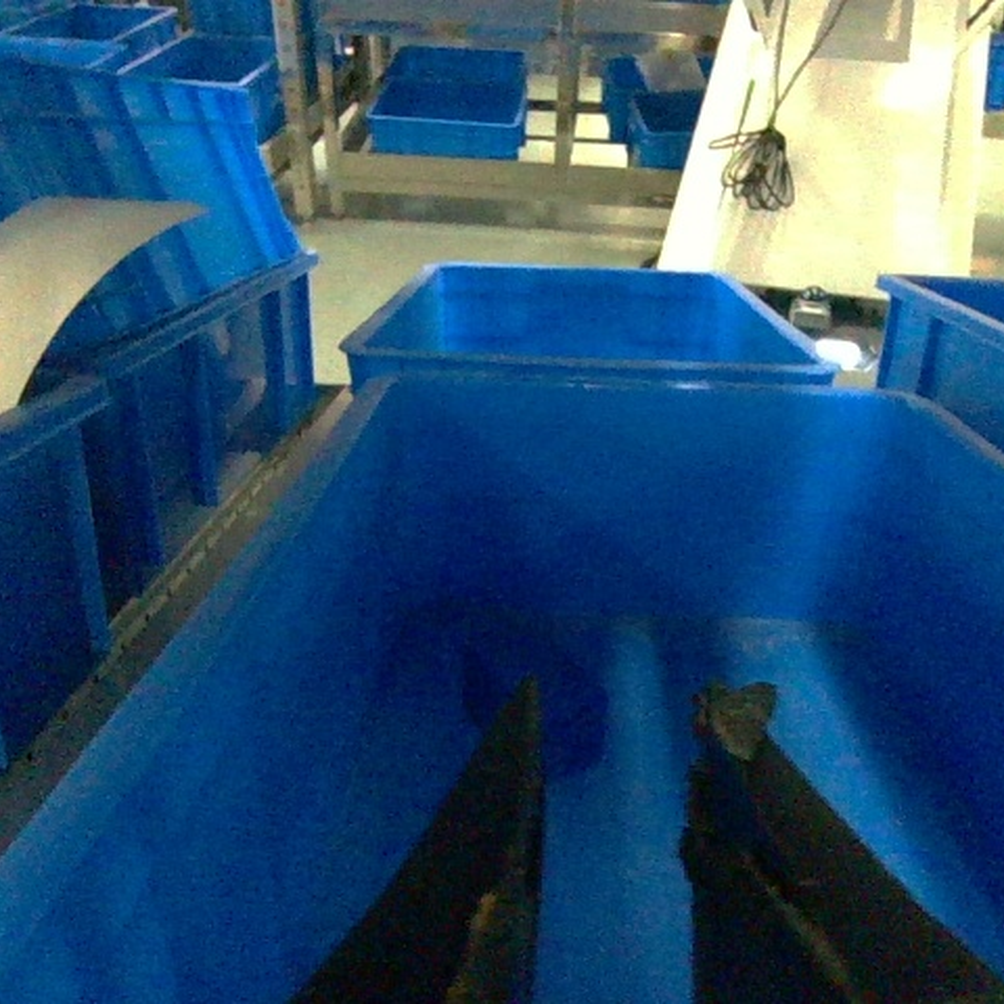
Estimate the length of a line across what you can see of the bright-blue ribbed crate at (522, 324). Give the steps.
Real span: about 33.7 cm
Endpoints: (362, 325), (787, 323)
Span in the image = sqrt((787 - 362)^2 + (325 - 323)^2) = 425 px
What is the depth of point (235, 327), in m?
0.716
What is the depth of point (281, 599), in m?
0.290
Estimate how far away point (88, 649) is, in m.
0.490
